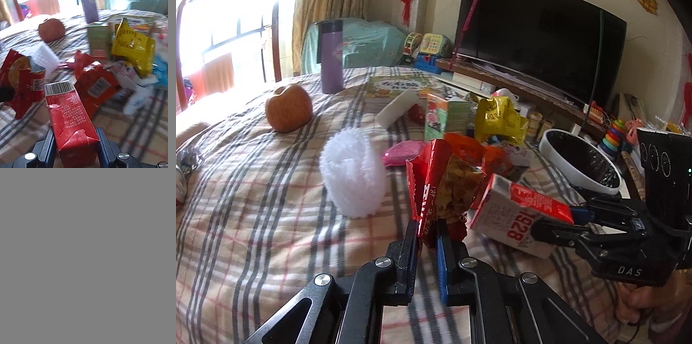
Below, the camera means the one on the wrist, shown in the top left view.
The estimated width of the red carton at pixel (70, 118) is 3 centimeters.
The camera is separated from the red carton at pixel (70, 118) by 11 centimeters.
